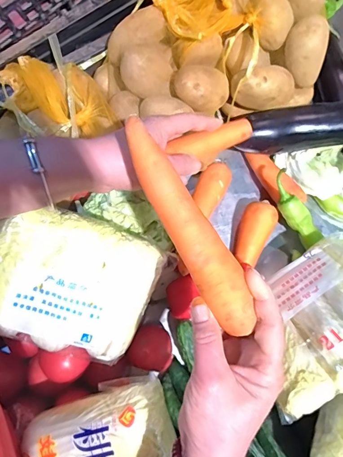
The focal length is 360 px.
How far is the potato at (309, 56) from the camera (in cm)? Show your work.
Endpoints: (318, 14), (298, 87)
True span ≈ 10.1 cm
Span in the image = √((318 - 298)² + (87 - 14)²) = 76 px
Depth = focal length · true span / span in the image = 360 · 10.1 / 76 = 47.8 cm
